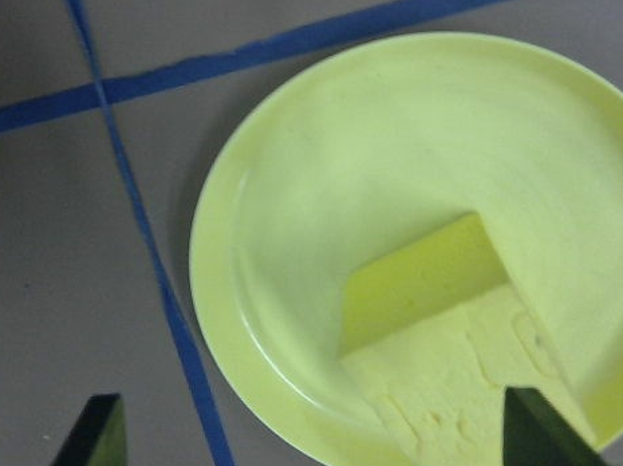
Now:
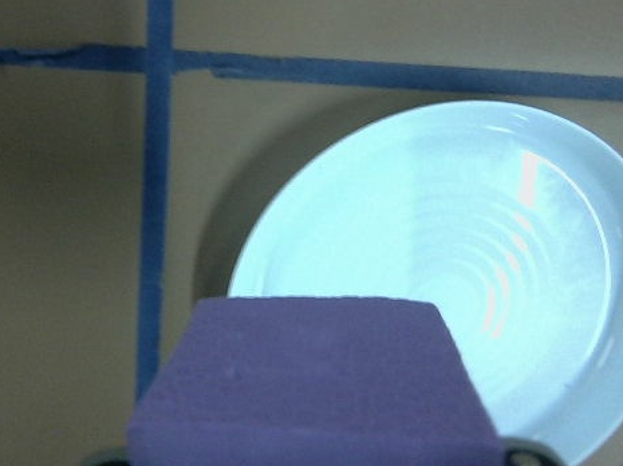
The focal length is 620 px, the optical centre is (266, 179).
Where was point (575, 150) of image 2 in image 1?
out of view
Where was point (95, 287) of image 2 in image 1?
out of view
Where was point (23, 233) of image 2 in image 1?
out of view
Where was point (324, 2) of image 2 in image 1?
out of view
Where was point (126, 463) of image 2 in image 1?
on the gripper
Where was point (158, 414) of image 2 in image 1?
on the gripper
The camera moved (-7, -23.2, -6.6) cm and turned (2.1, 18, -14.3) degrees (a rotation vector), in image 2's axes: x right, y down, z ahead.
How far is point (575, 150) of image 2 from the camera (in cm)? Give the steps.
In image 1: out of view, so can't triangulate
Estimated depth ≈ 25.4 cm
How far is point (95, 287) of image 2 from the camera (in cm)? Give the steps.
In image 1: out of view, so can't triangulate
Estimated depth ≈ 26.1 cm
